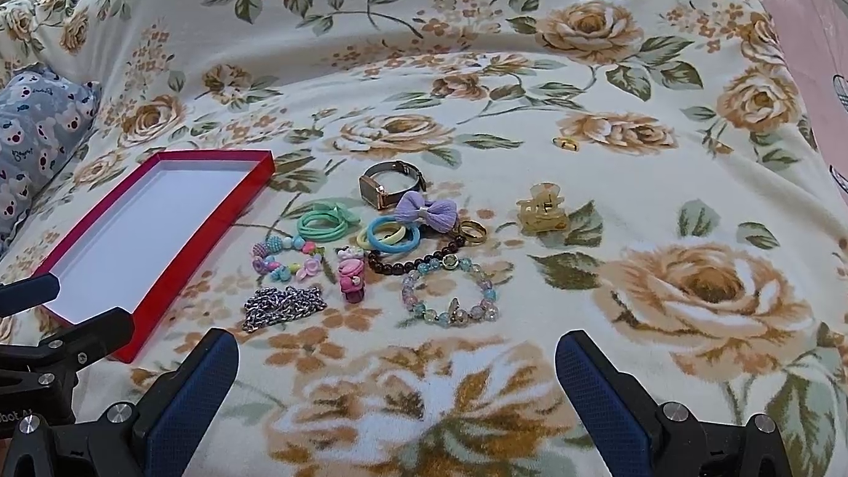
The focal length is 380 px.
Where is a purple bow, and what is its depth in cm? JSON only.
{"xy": [413, 212], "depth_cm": 30.2}
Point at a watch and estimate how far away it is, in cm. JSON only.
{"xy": [375, 195], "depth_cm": 34.8}
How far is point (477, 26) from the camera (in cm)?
58.5
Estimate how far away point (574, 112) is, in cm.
43.8
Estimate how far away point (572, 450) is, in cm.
14.5
